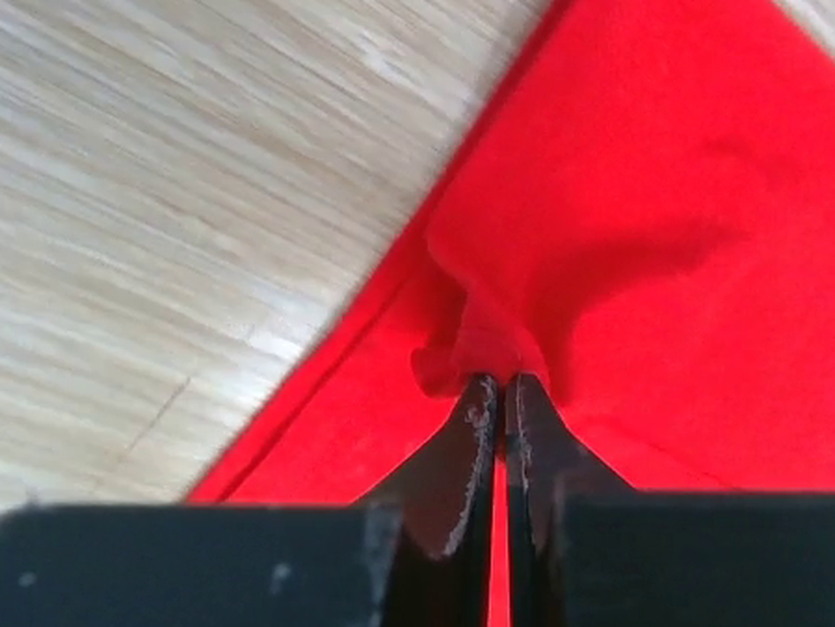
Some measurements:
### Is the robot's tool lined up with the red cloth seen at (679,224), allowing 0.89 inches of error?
no

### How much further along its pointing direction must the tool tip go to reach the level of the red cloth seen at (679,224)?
4.9 centimetres

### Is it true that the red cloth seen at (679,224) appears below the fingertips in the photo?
no

